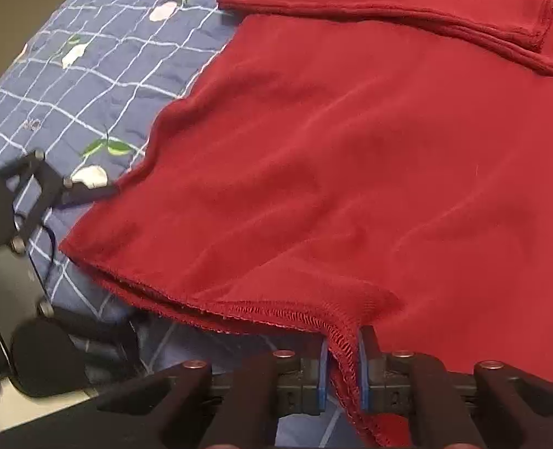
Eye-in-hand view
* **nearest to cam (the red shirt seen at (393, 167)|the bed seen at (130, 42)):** The red shirt
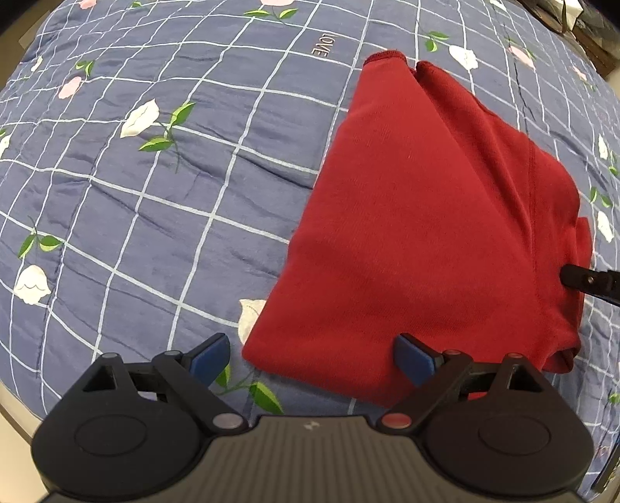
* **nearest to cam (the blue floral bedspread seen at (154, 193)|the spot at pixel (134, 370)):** The spot at pixel (134, 370)
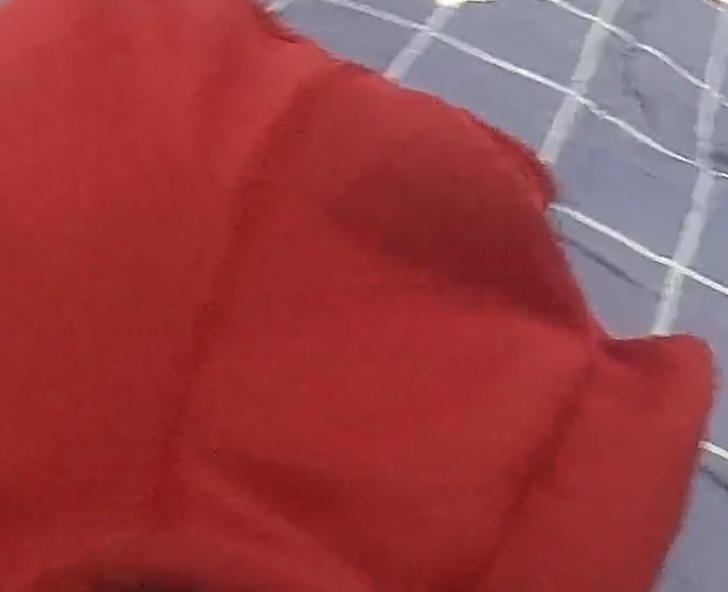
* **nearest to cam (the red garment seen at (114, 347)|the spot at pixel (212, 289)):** The red garment seen at (114, 347)
